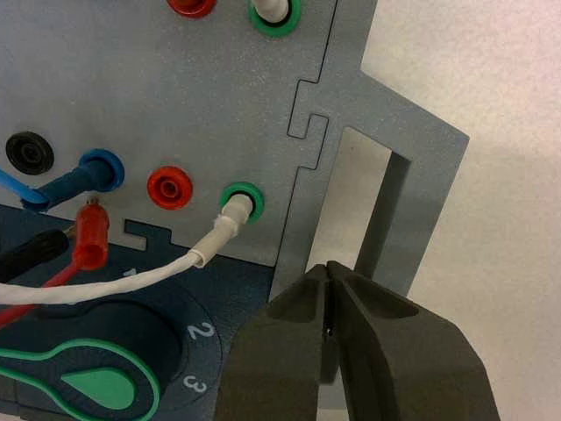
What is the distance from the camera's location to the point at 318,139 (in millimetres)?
111

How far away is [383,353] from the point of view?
73 mm

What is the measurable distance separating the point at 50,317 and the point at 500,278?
23.1 centimetres

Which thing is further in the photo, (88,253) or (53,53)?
(53,53)

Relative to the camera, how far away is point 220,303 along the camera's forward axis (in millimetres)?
139

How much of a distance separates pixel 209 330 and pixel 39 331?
6.1 centimetres

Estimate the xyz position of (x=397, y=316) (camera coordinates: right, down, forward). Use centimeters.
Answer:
(2.8, 2.6, 8.9)

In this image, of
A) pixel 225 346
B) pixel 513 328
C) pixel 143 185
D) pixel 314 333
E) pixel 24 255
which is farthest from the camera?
pixel 513 328

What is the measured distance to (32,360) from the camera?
13.4 cm

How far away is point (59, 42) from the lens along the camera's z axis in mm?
110

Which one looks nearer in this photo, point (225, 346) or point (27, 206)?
point (27, 206)

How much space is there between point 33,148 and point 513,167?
0.700 feet

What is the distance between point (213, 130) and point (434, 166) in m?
0.067

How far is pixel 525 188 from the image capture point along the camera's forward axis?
0.636 feet

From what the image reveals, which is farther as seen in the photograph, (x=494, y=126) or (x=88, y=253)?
(x=494, y=126)

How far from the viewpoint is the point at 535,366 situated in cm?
23.6

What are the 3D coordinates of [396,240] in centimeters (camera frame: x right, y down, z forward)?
(3.8, 1.0, 12.1)

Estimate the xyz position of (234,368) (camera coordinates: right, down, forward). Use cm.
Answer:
(-0.8, 3.0, 7.1)

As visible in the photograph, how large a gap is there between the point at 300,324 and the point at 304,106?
0.198ft

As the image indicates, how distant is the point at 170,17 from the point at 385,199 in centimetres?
8.6

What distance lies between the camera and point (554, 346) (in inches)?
9.01

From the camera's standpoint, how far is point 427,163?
0.109 meters

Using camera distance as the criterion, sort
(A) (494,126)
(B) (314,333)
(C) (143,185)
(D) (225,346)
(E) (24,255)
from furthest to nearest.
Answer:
(A) (494,126) → (D) (225,346) → (C) (143,185) → (E) (24,255) → (B) (314,333)
